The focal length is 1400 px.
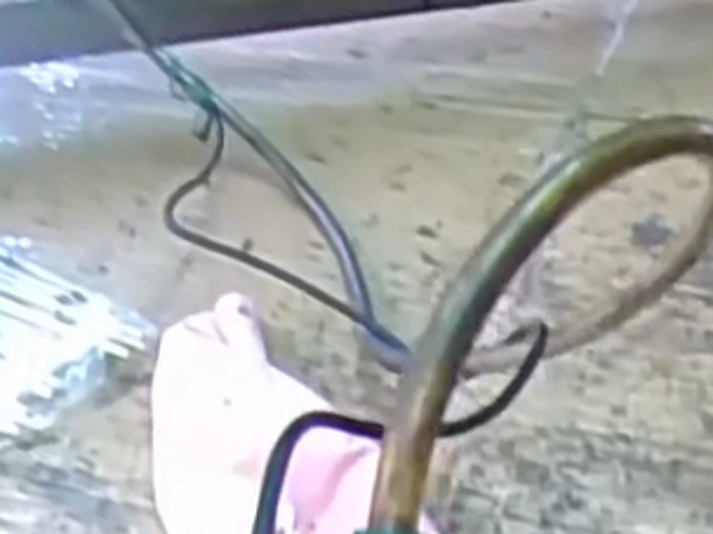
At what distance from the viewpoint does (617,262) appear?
1.594 feet

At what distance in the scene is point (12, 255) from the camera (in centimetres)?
48.3

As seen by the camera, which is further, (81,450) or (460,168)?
(460,168)

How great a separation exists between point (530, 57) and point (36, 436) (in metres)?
0.308

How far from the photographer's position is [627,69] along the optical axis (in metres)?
0.619

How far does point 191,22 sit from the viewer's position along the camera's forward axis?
0.595 metres

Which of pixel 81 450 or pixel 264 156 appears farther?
pixel 264 156

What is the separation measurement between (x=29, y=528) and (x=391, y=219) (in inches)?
7.24

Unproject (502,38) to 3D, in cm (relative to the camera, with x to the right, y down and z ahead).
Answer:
(6.8, -10.6, 64.6)

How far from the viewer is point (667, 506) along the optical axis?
0.377 metres

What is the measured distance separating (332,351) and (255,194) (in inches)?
4.23

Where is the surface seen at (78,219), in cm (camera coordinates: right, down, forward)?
(-10.0, -1.7, 52.0)

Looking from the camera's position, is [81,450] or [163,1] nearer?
[81,450]

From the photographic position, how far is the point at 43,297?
462mm

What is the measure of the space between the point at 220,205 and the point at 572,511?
207 millimetres

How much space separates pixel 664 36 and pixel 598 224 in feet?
0.606

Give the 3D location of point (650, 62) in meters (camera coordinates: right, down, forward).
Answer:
(0.133, -0.093, 0.626)

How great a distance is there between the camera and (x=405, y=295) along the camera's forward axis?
47.7cm

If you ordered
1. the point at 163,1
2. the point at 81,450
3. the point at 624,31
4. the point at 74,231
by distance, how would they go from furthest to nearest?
the point at 624,31
the point at 163,1
the point at 74,231
the point at 81,450

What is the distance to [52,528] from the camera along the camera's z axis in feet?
1.273

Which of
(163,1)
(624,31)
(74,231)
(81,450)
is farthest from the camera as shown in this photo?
(624,31)

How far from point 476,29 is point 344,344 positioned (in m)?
0.252

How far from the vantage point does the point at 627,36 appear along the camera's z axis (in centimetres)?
64.9
